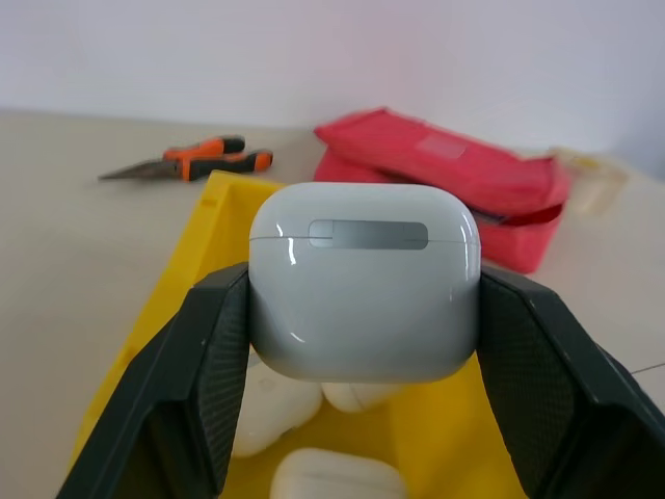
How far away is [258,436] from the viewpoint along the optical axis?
0.579 feet

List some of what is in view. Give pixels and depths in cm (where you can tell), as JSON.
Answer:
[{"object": "white case", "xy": [364, 282], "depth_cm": 8.5}, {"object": "look-alike white cases", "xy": [338, 479]}]

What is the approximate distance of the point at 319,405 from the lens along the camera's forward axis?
0.646 ft

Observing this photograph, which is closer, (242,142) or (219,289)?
(219,289)

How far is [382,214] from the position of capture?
87 mm

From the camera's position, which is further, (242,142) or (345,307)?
(242,142)

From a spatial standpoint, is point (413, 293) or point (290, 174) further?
point (290, 174)

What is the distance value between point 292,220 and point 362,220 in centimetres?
1.5

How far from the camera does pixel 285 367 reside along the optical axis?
0.087 metres

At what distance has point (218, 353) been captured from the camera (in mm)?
68

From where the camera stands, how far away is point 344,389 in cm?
18.4

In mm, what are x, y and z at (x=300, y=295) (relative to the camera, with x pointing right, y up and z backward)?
(-6, -9, -85)

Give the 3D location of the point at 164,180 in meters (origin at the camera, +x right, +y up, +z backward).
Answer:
(-0.162, 0.069, -0.397)

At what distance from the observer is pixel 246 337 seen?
9.0 centimetres

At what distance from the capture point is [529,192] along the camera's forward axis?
367 millimetres

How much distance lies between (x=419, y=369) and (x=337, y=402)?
11.5 cm

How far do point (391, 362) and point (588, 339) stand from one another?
0.036 m

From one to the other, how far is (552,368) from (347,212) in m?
0.047
